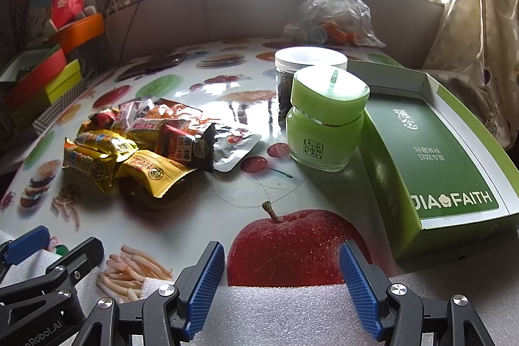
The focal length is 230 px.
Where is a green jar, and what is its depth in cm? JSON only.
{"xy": [328, 99], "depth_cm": 12.0}
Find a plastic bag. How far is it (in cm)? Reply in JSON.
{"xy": [335, 16], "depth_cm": 38.6}
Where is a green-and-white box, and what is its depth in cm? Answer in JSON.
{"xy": [446, 186], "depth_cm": 14.9}
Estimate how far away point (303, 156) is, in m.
0.162
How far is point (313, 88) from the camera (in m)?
0.125
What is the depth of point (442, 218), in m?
0.130
